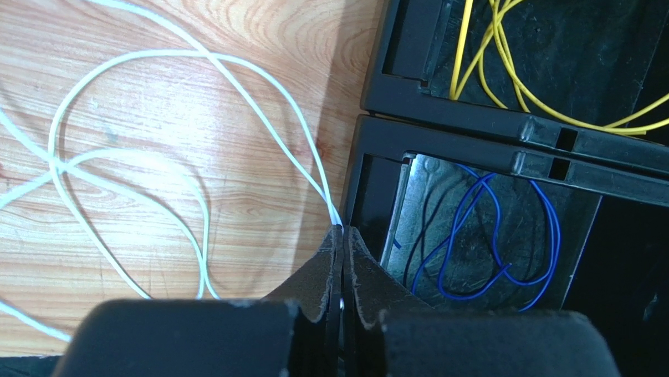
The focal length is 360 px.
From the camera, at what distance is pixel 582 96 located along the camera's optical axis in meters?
0.199

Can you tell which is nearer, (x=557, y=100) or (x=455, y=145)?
(x=455, y=145)

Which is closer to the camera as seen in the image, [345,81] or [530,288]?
[345,81]

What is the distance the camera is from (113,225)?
0.164 meters

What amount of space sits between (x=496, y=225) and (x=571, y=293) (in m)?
0.074

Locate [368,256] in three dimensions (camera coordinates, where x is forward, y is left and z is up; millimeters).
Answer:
(108, -10, -21)

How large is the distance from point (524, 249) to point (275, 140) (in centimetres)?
16.1

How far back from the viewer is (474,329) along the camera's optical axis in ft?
0.103

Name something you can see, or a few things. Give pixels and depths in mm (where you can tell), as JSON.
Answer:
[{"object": "black compartment tray", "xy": [376, 96], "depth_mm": 144}, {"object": "thin white cable", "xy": [235, 71]}]

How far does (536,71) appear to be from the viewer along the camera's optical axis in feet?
0.620

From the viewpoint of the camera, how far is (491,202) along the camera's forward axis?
203mm

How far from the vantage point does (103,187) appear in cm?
15.9

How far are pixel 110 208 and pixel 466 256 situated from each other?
0.186m

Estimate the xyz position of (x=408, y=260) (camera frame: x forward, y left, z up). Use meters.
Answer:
(0.200, -0.041, -0.040)

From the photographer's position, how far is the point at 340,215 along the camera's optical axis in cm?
16.6

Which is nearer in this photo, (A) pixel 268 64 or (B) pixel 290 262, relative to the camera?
(A) pixel 268 64

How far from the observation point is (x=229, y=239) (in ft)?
0.583

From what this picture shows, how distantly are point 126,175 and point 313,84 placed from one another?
0.306 ft
